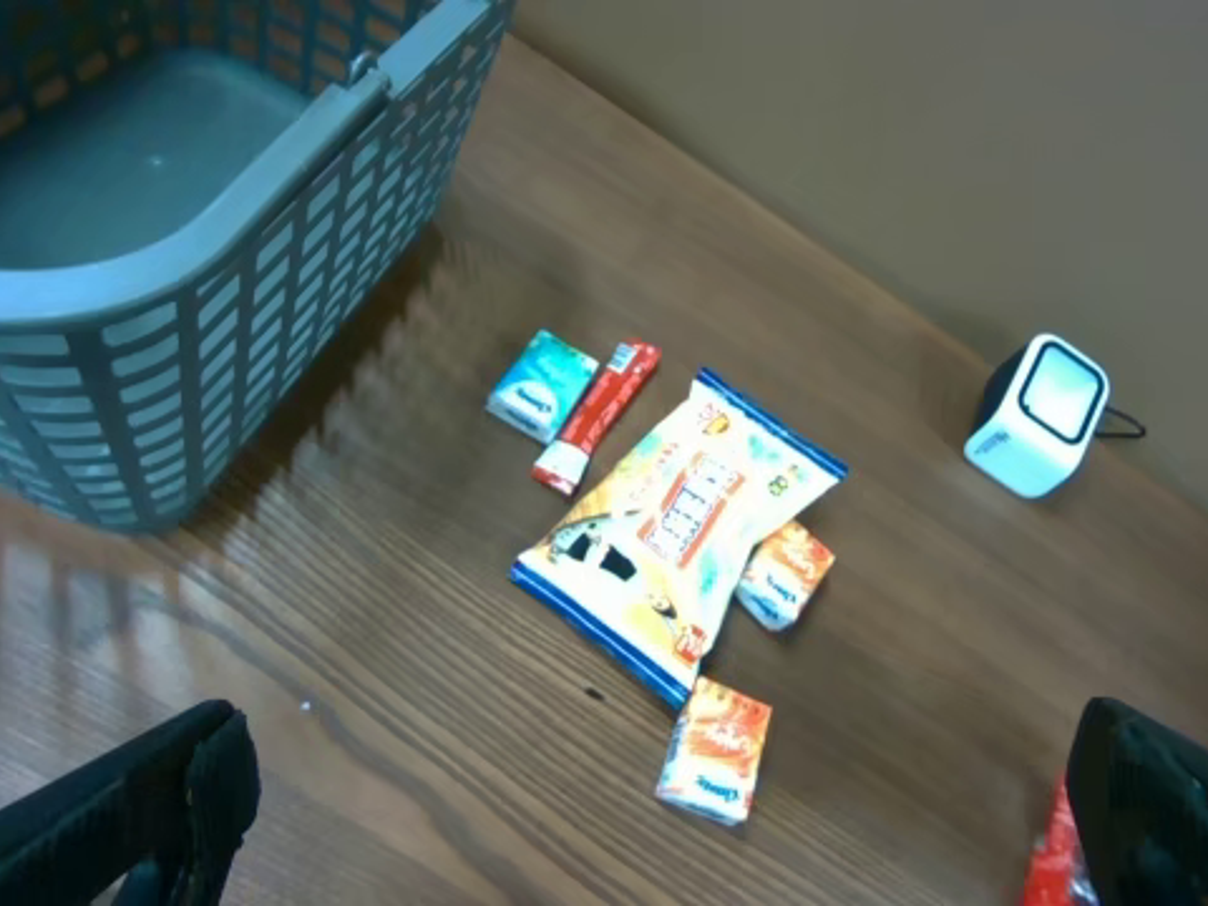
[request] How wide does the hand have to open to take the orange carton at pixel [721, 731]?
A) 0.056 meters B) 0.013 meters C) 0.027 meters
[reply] A
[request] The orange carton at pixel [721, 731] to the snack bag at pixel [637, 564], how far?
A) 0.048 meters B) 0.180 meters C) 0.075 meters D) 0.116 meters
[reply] D
